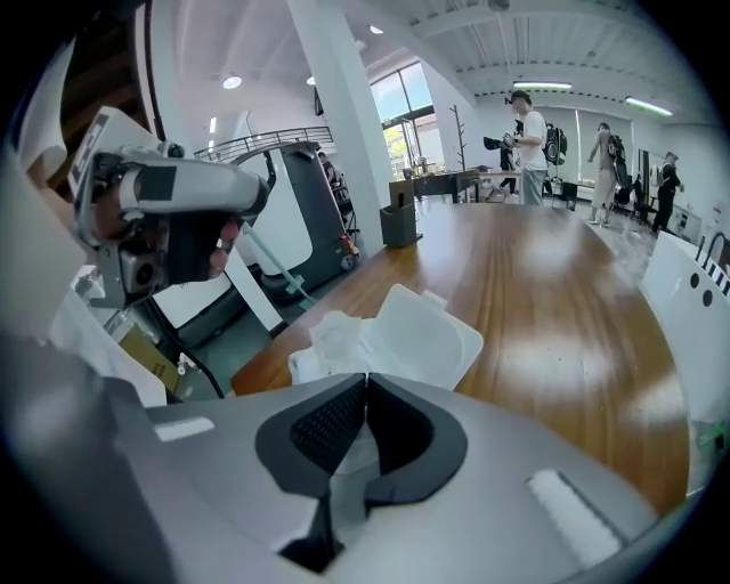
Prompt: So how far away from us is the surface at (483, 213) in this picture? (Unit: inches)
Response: Close to 20.6 inches.

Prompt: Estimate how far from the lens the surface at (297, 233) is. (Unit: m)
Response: 1.054 meters from the camera.

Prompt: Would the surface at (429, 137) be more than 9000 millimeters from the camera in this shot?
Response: No.

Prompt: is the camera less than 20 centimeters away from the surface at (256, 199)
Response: Yes.

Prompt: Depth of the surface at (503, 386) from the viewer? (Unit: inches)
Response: 5.0 inches, roughly.

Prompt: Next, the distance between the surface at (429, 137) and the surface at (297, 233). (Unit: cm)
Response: Straight line: 569.3 centimeters.

